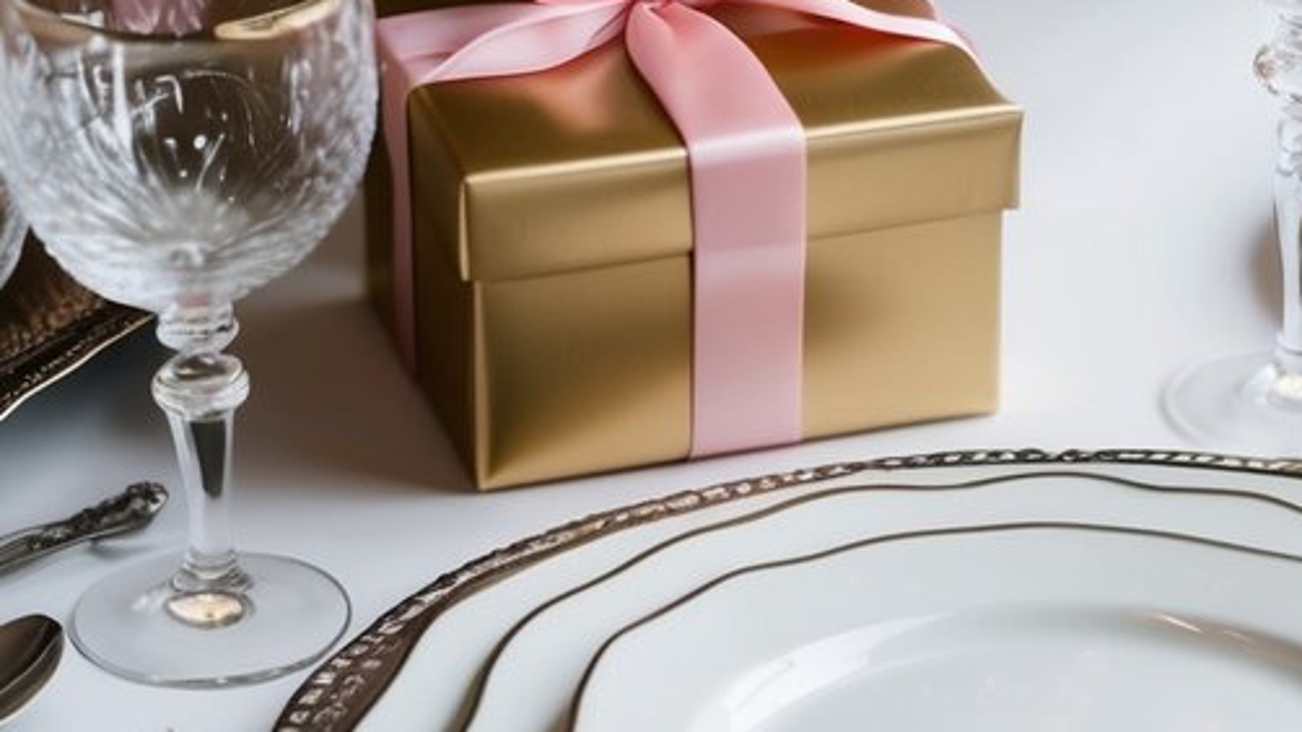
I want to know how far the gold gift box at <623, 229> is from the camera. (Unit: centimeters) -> roughly 136.1 cm
